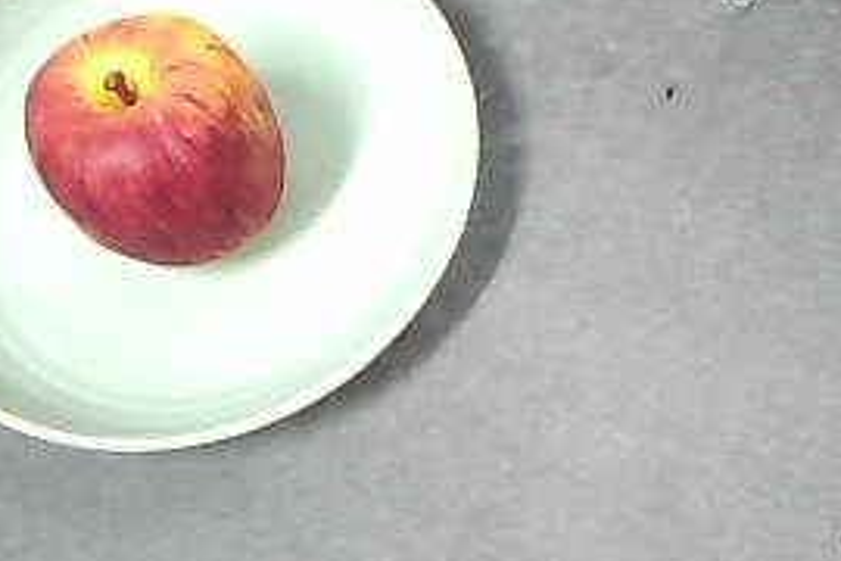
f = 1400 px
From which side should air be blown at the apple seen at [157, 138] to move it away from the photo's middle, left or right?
right
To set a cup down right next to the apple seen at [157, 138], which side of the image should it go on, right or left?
left
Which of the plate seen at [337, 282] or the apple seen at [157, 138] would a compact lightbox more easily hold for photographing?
the apple
